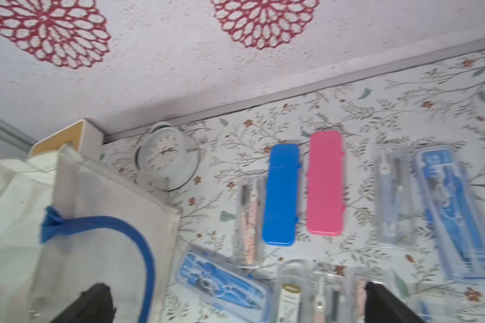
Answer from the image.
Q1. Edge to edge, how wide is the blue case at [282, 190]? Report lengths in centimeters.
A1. 5.1 centimeters

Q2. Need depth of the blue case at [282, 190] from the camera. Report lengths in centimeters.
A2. 42.2 centimeters

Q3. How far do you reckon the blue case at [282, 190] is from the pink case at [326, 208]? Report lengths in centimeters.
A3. 7.3 centimeters

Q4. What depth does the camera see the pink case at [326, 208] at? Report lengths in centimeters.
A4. 38.4 centimeters

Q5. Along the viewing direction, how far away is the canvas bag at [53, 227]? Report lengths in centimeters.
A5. 26.1 centimeters

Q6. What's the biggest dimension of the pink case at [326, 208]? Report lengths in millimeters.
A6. 161 millimeters

